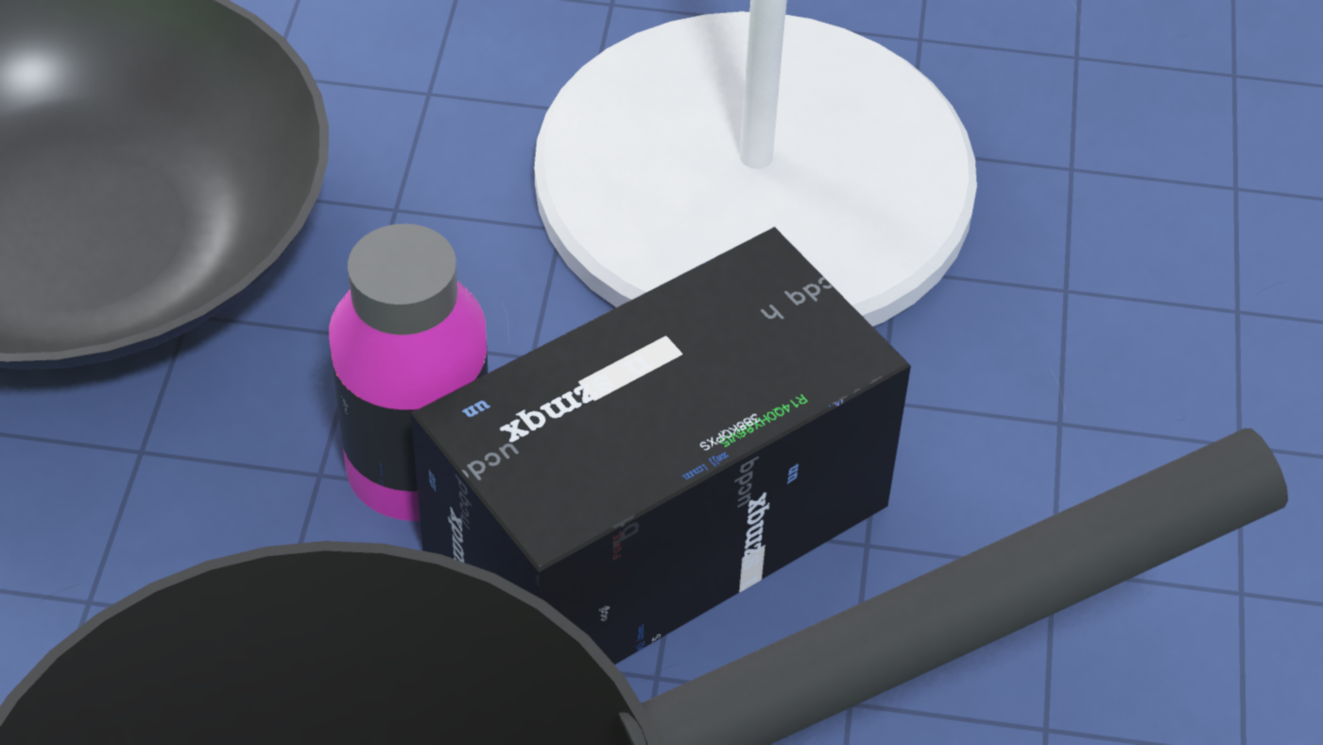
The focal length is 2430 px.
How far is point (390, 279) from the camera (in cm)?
67.2
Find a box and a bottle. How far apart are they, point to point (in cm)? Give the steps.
Box: at (668, 446), depth ≈ 66.5 cm
Bottle: at (399, 355), depth ≈ 67.9 cm
Gap across the image ≈ 7.9 cm
Depth gap = 67.9 − 66.5 = 1.4 cm
Distance = √(gap across the image² + depth gap²) = √(7.9² + 1.4²) = 8.0 cm
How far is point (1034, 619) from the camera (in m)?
0.59
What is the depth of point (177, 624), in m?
0.61
